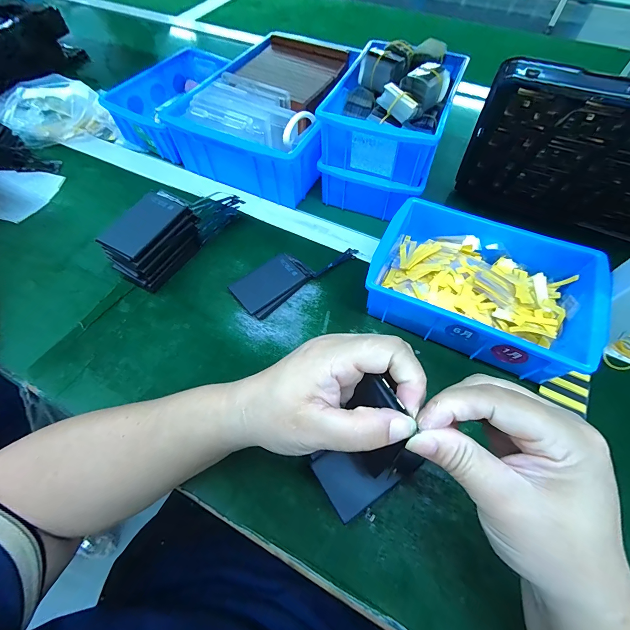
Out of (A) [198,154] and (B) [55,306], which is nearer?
(B) [55,306]

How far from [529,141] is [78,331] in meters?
0.489

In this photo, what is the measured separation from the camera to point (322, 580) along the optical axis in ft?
0.755

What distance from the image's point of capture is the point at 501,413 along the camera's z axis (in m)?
0.141

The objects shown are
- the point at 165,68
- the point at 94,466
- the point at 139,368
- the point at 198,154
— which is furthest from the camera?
the point at 165,68

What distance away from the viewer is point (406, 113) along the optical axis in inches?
12.98

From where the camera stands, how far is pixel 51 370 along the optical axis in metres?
0.310

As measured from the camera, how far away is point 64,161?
0.474 meters

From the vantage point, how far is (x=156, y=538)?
1.410ft

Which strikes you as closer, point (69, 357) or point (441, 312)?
point (441, 312)

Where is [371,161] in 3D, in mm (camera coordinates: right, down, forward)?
(65, -176, 355)

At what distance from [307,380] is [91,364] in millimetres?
271

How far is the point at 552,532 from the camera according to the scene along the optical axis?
127mm

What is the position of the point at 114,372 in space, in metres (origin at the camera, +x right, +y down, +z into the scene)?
(-0.202, 0.058, 0.311)

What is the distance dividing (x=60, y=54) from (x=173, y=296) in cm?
69.0

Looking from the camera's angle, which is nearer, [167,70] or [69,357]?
[69,357]

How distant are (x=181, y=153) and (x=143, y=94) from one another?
161 mm

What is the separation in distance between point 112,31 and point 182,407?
1634 millimetres

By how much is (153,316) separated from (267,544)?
0.249 meters

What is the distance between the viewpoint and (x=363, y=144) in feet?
1.121

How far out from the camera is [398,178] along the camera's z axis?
35.5 centimetres

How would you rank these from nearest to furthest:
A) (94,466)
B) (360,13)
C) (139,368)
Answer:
1. (94,466)
2. (139,368)
3. (360,13)

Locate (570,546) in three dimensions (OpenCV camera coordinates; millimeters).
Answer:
(103, 93, 125)
